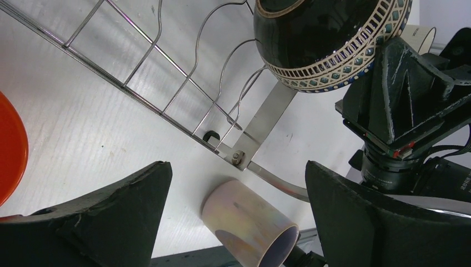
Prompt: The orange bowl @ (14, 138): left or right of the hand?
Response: Left, no doubt.

